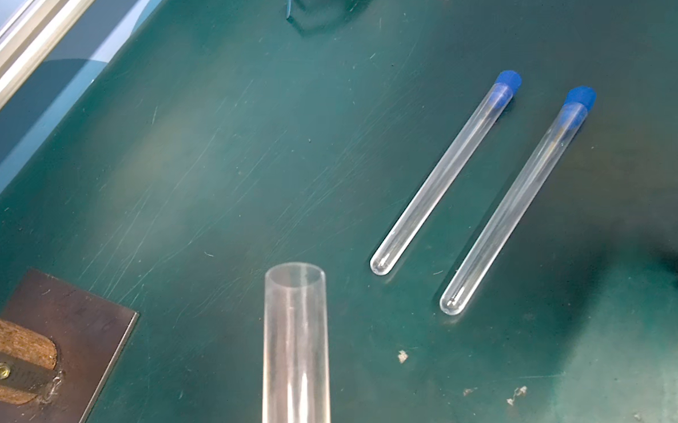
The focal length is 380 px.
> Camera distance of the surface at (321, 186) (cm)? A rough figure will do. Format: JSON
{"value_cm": 29}
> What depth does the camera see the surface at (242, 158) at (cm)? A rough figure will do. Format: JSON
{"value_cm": 32}
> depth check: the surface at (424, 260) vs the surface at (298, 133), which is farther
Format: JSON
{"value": "surface at (298, 133)"}
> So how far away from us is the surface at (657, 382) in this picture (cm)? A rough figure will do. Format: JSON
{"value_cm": 19}
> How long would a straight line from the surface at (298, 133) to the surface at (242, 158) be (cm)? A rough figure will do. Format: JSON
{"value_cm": 5}
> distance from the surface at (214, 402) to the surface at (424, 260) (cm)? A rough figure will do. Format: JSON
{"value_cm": 16}
